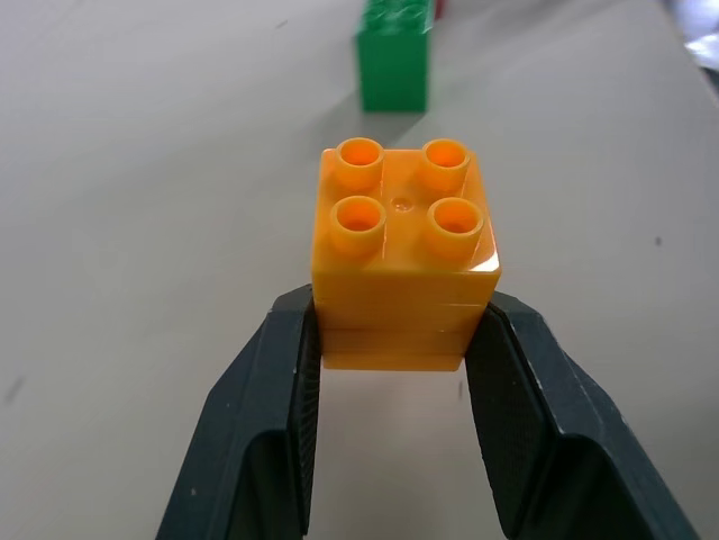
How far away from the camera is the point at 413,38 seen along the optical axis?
192 mm

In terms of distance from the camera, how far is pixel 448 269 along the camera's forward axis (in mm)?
77

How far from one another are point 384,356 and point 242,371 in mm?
34

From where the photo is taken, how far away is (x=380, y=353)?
0.093m

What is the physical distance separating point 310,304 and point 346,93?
17.3 centimetres

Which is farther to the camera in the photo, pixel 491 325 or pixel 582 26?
pixel 582 26

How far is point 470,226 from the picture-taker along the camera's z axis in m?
0.080

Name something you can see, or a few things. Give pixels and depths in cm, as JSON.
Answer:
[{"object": "green cube", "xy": [393, 55], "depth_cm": 19.9}]

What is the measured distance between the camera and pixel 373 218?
79 mm

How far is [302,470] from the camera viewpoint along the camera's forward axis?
6.6 centimetres

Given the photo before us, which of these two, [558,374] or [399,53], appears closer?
[558,374]

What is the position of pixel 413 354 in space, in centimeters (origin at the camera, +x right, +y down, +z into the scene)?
(1.1, 1.7, 9.3)

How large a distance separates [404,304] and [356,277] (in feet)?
0.038

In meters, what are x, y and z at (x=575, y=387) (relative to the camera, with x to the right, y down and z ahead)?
(0.031, 0.017, 0.064)

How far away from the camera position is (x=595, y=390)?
0.064 m

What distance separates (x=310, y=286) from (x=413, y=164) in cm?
3.4

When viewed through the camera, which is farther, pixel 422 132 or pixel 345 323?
pixel 422 132

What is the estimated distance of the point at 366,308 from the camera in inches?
3.32
